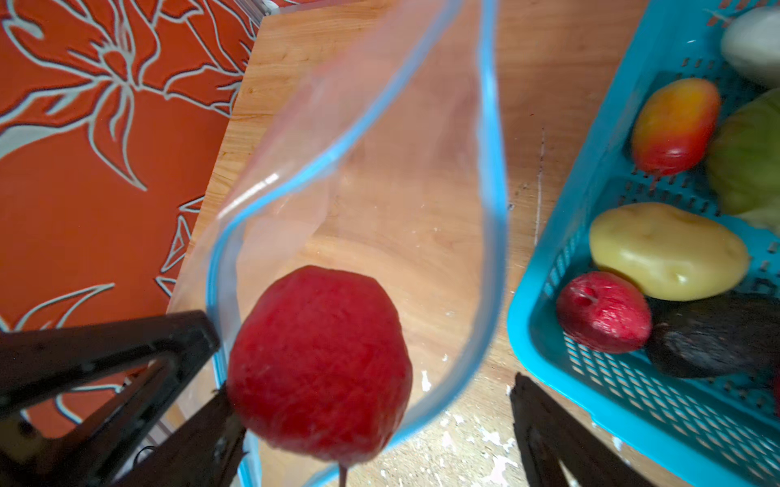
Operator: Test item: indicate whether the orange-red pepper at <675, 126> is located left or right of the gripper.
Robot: Right
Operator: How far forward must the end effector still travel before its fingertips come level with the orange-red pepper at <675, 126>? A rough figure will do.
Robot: 17 cm
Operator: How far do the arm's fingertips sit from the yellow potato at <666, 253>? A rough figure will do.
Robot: 24 cm
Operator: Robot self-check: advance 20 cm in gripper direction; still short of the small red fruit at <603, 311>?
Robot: No
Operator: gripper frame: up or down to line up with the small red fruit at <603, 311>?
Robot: Down
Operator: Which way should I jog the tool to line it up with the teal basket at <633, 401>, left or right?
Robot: Right
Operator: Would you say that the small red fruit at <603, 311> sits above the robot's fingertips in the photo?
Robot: Yes
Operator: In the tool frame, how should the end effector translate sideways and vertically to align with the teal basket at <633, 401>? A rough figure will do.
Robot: 16 cm to the right, 8 cm down
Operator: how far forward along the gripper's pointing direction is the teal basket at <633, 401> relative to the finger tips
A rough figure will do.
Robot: 4 cm
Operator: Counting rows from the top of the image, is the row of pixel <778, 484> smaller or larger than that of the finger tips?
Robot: Larger
